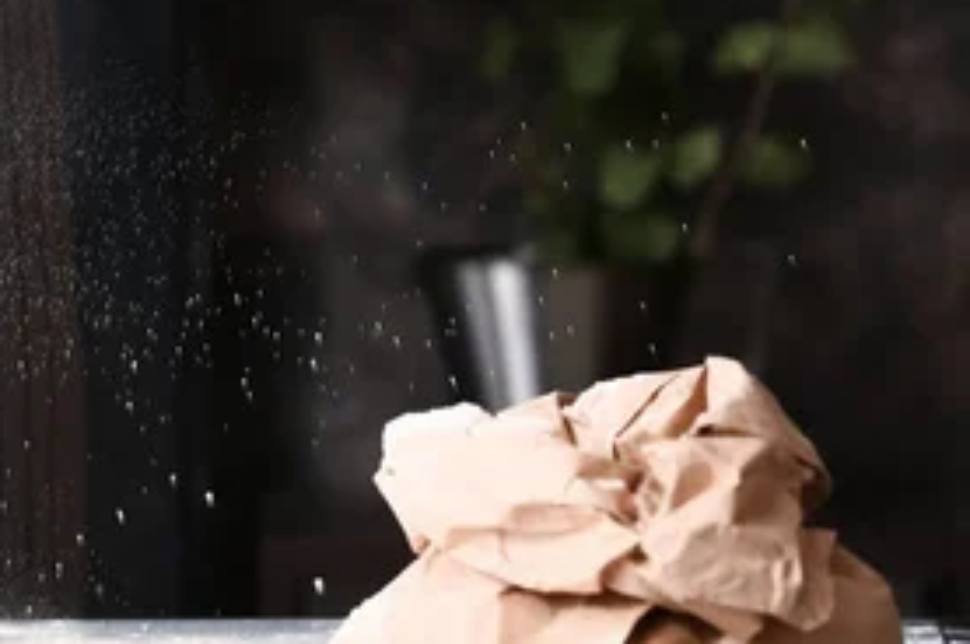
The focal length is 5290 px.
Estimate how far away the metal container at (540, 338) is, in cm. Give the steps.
Opposite edges: (418, 281), (696, 281)
True size ≈ 16.6 cm
Size in the image = 696 − 418 = 278 px
Depth = focal length × true size / size in the image = 5290 × 16.6 / 278 = 315.9 cm
